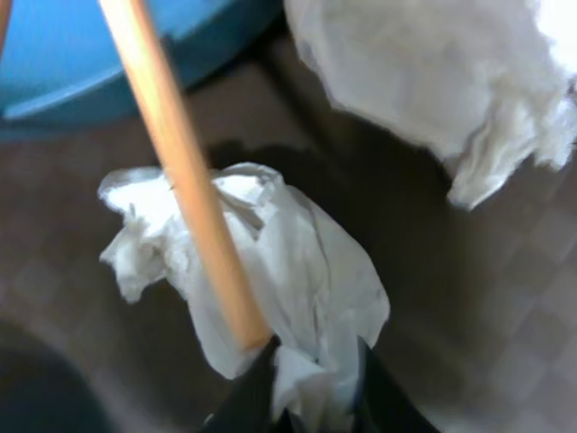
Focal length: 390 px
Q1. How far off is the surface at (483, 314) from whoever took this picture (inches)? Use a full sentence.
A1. In this image, the depth of the surface at (483, 314) is roughly 4.1 inches.

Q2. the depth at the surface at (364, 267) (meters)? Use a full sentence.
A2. The surface at (364, 267) lies at roughly 0.099 meters from the camera.

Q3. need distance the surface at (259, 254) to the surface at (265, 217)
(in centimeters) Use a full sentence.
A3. Measured in 3D, the distance from the surface at (259, 254) to the surface at (265, 217) is 1.0 centimeters.

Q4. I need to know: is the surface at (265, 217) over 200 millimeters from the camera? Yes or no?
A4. no

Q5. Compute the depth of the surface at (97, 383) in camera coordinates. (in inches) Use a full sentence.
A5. The surface at (97, 383) is at a depth of 4.5 inches.

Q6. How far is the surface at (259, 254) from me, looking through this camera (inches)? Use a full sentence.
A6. The surface at (259, 254) sits 3.6 inches from the camera.

